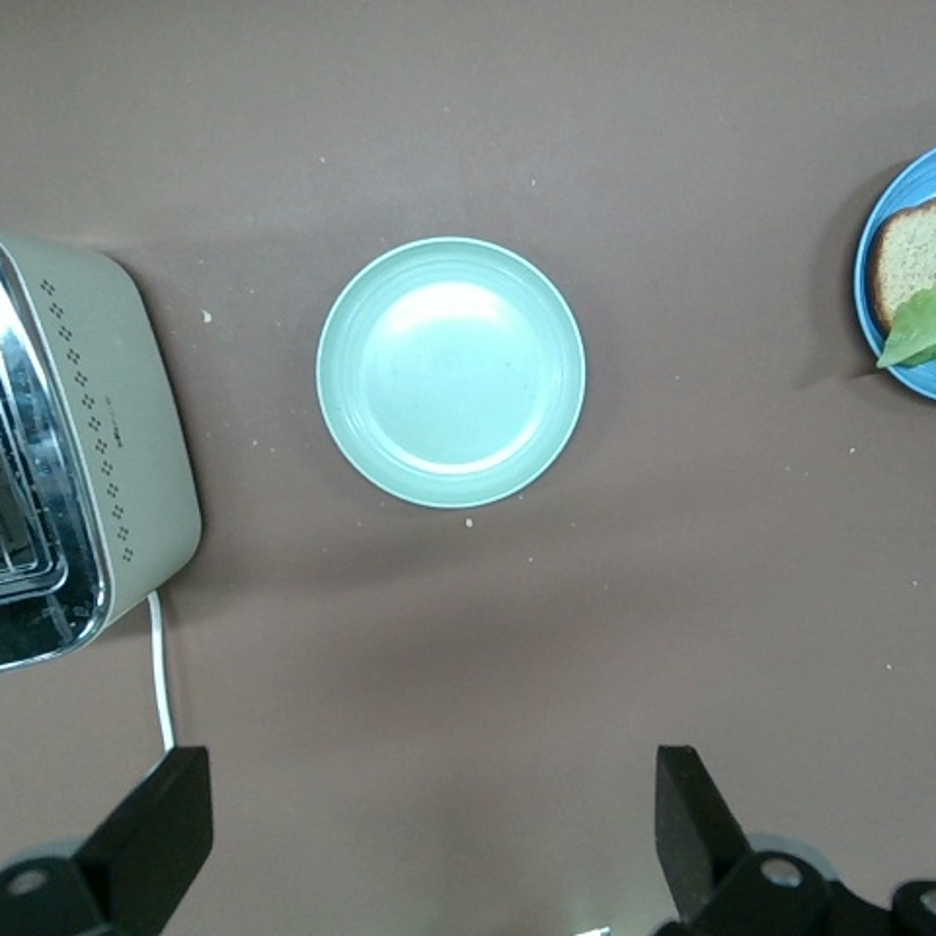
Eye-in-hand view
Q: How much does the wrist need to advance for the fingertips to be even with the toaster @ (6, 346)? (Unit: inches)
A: 9.3 in
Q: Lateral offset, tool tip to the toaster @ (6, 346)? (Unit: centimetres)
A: 23.9 cm to the left
